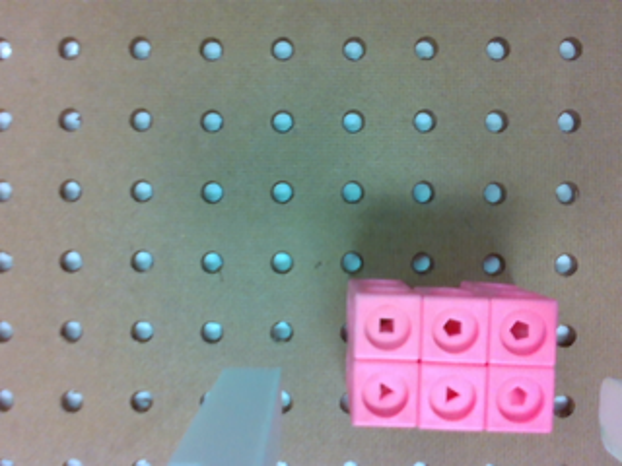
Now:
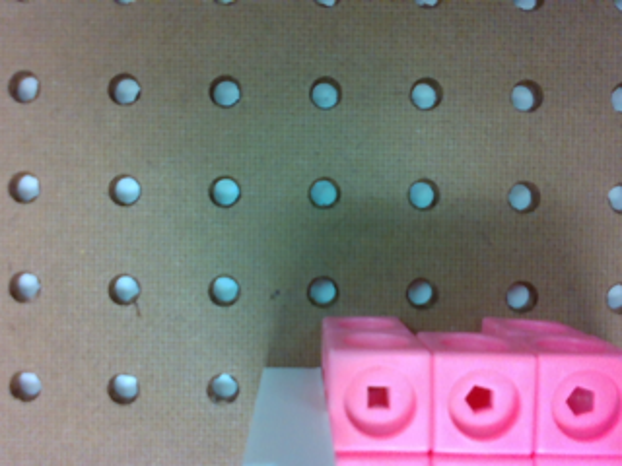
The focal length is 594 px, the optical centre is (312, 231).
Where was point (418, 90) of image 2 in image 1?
[419, 118]
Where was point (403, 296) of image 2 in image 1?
[409, 265]
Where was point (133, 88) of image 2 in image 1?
[217, 120]
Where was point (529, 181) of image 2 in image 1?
[499, 182]
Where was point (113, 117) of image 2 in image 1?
[204, 141]
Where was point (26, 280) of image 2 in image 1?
[142, 256]
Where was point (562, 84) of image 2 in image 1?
[522, 113]
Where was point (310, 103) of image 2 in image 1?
[342, 129]
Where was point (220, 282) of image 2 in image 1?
[279, 256]
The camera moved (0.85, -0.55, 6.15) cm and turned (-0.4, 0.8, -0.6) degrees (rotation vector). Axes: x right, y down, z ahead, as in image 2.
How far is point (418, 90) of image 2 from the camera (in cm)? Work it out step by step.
In image 1: (419, 118)
Lens distortion: small
Without the rotation = (419, 118) rotated by (0.4, -0.8, 0.6) degrees = (412, 115)
Shift in y = 115 - 90 = 25 px
Pixels from centre = 115 - 231 = -116 px
Depth = (focal length * move down - pixels from centre * move ahead) / shift = (594 * (-0.55) - (-116) * 6.15) / 25 = (-326.7 - (-713.4)) / 25 = 386.7 / 25 = 15.5 cm
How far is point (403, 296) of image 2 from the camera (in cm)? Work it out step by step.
In image 1: (409, 265)
Lens distortion: small
Without the rotation = (409, 265) rotated by (0.4, -0.8, 0.6) degrees = (400, 262)
Shift in y = 262 - 296 = -34 px
Pixels from centre = 262 - 231 = 31 px
Depth = (focal length * move down - pixels from centre * move ahead) / shift = (594 * (-0.55) - 31 * 6.15) / (-34) = (-326.7 - 190.65) / (-34) = -517.35 / (-34) = 15.2 cm
